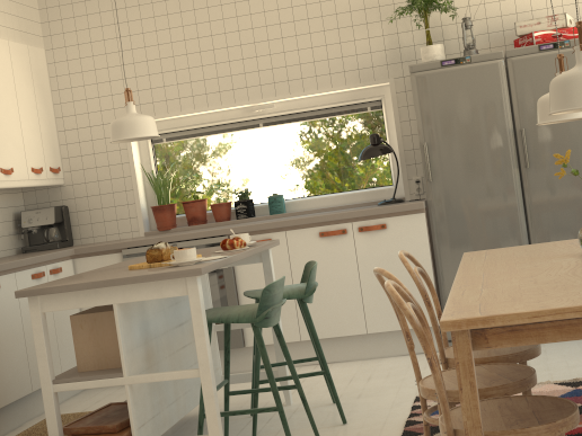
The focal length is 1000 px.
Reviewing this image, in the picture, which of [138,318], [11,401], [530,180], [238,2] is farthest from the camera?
[238,2]

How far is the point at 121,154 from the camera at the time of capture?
699 cm

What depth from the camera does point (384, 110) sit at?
6760 mm

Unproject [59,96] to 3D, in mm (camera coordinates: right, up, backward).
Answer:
(-1627, 855, -7053)

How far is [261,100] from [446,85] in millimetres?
1367

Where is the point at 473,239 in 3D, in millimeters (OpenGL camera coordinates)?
(1099, -130, -6016)

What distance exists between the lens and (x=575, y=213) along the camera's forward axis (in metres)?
5.88

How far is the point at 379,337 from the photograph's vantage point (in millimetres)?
6186

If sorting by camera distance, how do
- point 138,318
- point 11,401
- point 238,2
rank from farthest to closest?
point 238,2
point 11,401
point 138,318

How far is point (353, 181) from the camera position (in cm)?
685

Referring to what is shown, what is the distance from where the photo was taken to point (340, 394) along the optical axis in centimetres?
530

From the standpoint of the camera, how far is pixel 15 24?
6.66m

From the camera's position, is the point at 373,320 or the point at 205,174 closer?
the point at 373,320

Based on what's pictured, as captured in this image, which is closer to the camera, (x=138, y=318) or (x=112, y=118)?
(x=138, y=318)

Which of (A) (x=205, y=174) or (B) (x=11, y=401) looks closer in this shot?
(B) (x=11, y=401)

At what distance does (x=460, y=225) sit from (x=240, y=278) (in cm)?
141

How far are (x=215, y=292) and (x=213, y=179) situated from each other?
3.46ft

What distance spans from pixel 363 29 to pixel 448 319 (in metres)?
4.46

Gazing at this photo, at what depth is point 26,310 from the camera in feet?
19.0

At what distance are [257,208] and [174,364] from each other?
249 centimetres

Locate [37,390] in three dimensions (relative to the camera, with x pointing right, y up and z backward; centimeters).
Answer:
(-149, -102, -593)

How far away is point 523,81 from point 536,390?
202 cm

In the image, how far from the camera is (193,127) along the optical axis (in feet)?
23.1
